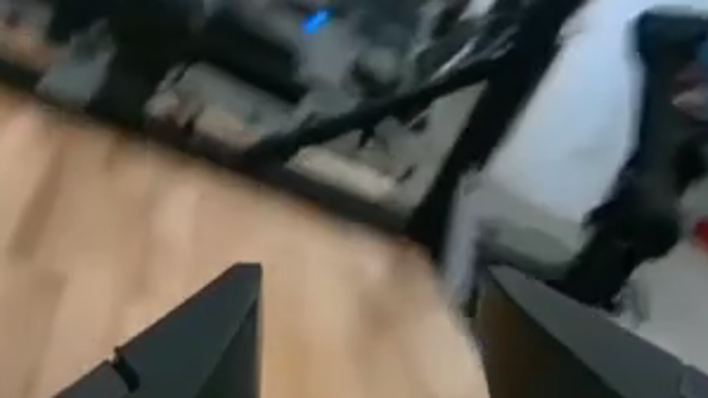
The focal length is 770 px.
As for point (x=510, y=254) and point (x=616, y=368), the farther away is point (x=510, y=254).
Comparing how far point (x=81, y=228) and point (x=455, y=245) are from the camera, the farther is point (x=455, y=245).
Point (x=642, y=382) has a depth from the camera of 73 millimetres.
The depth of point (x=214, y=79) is 1289 millimetres.
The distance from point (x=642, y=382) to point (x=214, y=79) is 1264 millimetres.
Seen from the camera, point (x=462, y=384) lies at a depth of 708 millimetres.
